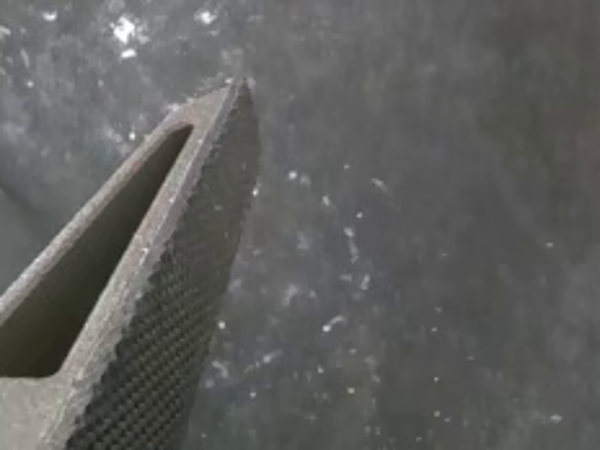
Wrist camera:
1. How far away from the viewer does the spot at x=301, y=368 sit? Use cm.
The spot at x=301, y=368 is at a depth of 29.7 cm.
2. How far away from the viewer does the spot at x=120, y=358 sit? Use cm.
The spot at x=120, y=358 is at a depth of 8.9 cm.
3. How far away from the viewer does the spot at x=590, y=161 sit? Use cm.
The spot at x=590, y=161 is at a depth of 25.8 cm.
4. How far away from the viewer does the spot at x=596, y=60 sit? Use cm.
The spot at x=596, y=60 is at a depth of 25.7 cm.
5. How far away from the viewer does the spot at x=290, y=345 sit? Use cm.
The spot at x=290, y=345 is at a depth of 29.8 cm.
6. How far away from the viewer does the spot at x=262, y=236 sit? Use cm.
The spot at x=262, y=236 is at a depth of 30.3 cm.
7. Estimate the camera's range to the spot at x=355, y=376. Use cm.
From where the picture was taken, the spot at x=355, y=376 is about 29.0 cm away.
